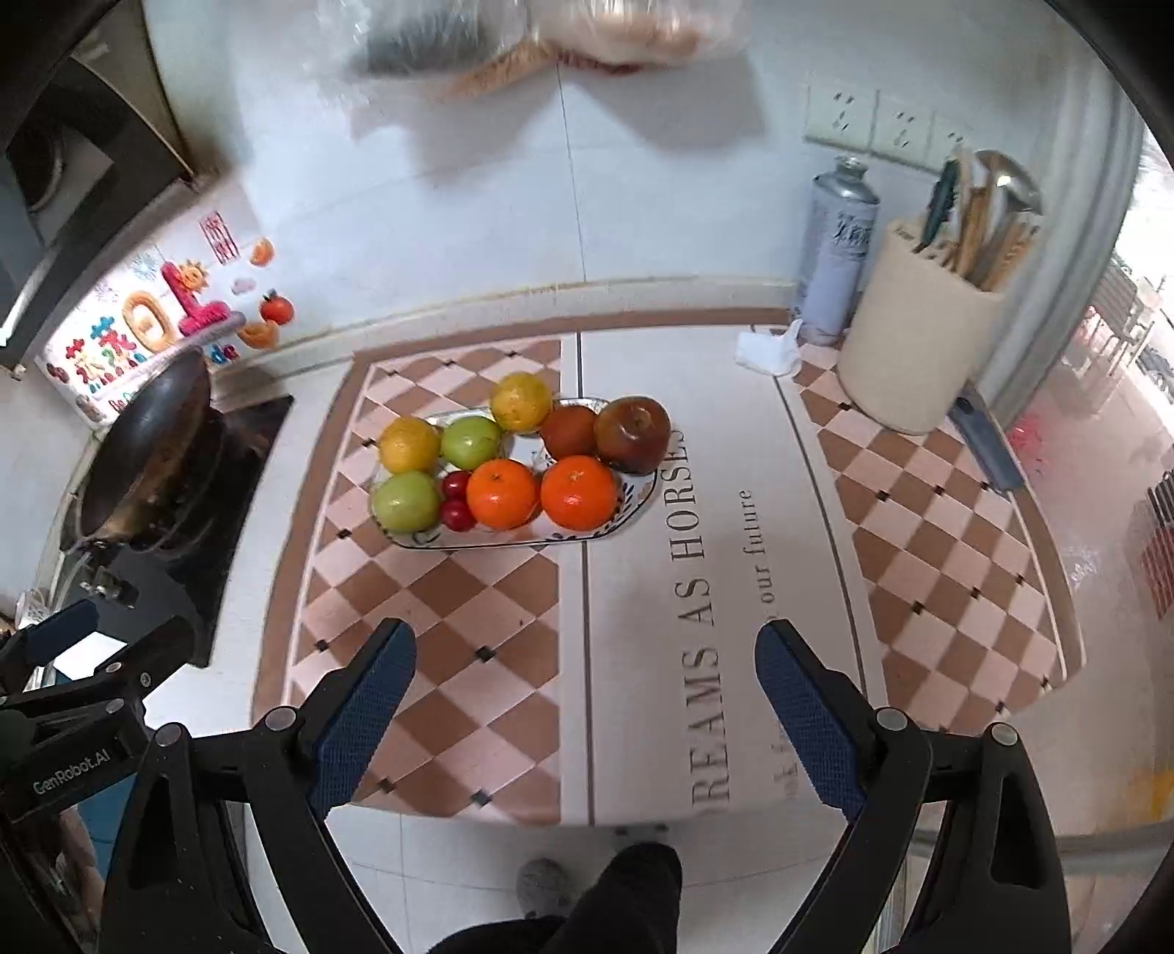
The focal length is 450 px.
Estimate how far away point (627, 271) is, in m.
0.526
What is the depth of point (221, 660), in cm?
35.7
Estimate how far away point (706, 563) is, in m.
0.376
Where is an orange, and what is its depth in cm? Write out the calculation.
Location: (580, 498)
Opposite edges: (541, 493), (617, 493)
Apparent size = 617 - 541 = 76 px
Actual size ~ 6.2 cm
Depth = focal length * actual size / apparent size = 450 * 6.2 / 76 = 36.7 cm
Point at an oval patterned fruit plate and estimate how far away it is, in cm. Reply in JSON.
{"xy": [633, 494], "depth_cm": 39.9}
